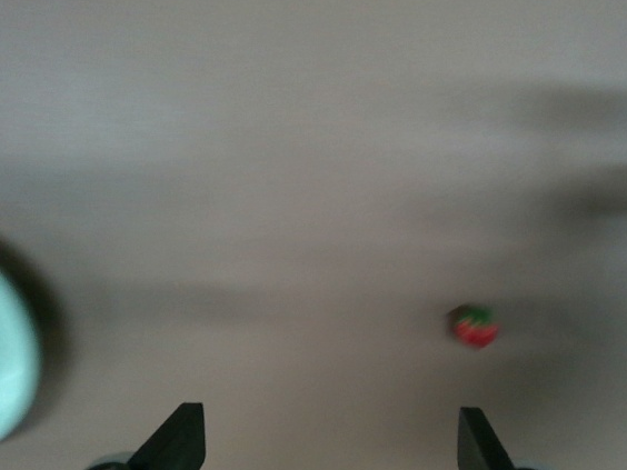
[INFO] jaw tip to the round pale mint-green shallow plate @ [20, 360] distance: 30.0 cm
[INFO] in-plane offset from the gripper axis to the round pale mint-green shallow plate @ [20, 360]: 25.1 cm left, 2.4 cm down
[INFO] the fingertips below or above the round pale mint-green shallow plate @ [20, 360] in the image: below
